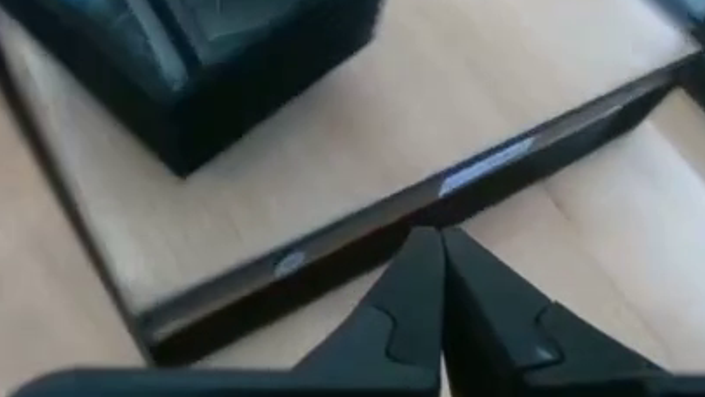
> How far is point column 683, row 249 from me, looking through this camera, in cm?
21.9 centimetres.
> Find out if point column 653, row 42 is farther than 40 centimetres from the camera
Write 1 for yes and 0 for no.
0
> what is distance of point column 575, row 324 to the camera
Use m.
0.069 metres.
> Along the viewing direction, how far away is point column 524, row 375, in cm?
6.0 centimetres.
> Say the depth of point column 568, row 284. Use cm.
20.4 centimetres.
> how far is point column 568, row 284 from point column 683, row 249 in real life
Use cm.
5.6 centimetres.
